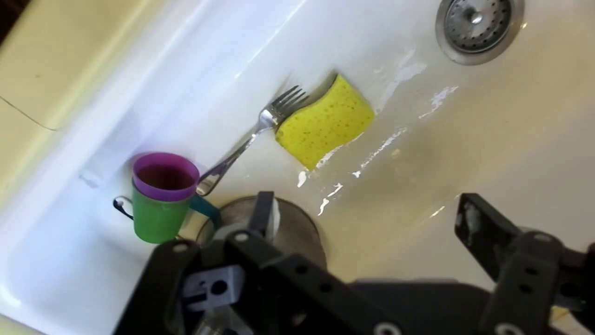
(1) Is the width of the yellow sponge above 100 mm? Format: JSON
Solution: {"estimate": false}
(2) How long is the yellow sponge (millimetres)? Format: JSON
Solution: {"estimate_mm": 115}
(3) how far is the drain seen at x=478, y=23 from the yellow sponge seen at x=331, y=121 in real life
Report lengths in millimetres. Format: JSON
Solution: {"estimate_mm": 218}
